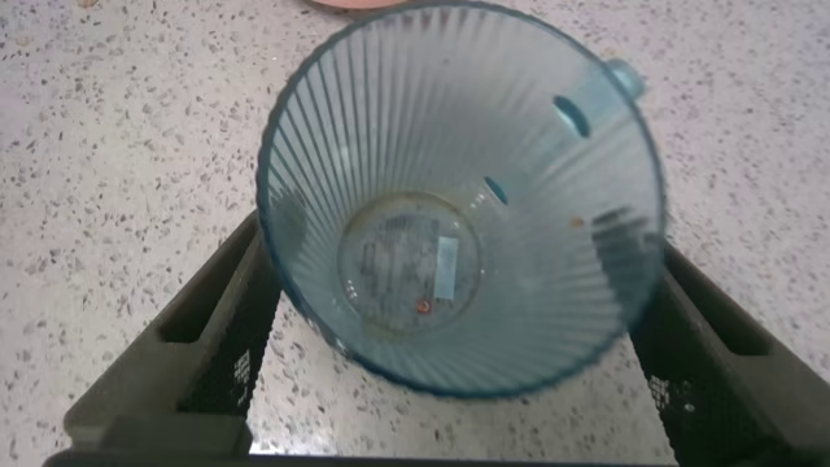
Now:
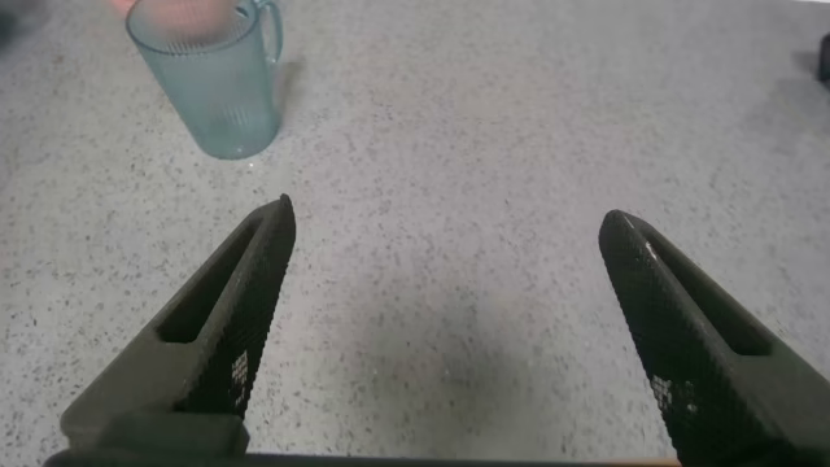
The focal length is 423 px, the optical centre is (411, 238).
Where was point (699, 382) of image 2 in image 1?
on the gripper
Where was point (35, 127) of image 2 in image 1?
[36, 173]
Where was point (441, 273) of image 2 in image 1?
out of view
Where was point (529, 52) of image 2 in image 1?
out of view
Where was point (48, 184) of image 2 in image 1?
[51, 334]
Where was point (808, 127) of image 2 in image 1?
out of view
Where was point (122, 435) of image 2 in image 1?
on the gripper
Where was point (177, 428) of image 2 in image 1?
on the gripper
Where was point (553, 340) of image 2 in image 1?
out of view
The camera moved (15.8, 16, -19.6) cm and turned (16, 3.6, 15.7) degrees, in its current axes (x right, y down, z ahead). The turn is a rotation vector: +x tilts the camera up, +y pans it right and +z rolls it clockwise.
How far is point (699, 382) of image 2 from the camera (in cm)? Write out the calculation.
In image 1: it moves with the camera, so can't triangulate
Depth ≈ 7.9 cm
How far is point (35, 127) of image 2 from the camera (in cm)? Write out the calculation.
In image 1: (36, 173)
Lens distortion: small
Without the rotation = (36, 173) rotated by (-16, -3.6, -15.7) degrees = (-15, 408)
Disparity in y = 408 - 127 = 281 px
Pixels from centre = 408 - 238 = 170 px
Depth = (focal length × move down - pixels from centre × move ahead) / disparity = (423 × 16 - 170 × (-19.6)) / 281 = (6768 - (-3332)) / 281 = 10100 / 281 = 35.9 cm
